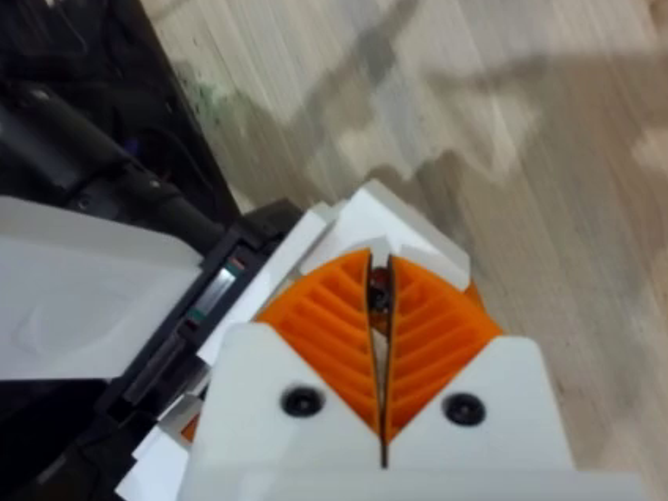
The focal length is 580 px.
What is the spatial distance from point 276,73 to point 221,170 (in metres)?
0.081

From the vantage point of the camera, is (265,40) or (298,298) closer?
(298,298)

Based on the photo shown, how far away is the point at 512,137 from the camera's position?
1.128 feet

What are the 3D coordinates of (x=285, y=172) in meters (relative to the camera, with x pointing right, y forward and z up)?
(-0.033, 0.402, 0.054)

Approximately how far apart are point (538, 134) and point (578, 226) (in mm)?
62

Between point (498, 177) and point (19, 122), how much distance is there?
0.837 feet

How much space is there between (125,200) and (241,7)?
0.679ft

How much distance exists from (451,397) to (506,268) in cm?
26.9

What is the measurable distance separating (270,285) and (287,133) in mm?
210

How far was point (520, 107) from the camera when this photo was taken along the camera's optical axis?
33.8cm

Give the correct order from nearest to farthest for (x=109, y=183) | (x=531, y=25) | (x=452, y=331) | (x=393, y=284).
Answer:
(x=452, y=331)
(x=393, y=284)
(x=109, y=183)
(x=531, y=25)

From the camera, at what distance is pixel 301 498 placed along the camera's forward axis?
94 millimetres

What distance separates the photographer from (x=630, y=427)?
0.371 m

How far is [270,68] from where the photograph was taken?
38.5 centimetres

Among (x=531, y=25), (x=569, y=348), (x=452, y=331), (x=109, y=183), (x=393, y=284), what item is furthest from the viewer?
(x=569, y=348)

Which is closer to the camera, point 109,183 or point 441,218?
point 109,183

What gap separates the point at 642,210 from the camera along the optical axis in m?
0.330

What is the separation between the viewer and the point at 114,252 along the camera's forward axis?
183mm

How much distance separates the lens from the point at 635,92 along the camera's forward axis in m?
0.314

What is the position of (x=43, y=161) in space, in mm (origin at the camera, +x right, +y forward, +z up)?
(-111, 230, 34)

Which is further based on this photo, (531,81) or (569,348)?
(569,348)

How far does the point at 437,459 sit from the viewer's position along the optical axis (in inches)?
3.99

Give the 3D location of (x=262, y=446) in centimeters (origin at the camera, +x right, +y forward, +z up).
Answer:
(-1.3, 10.6, -3.6)
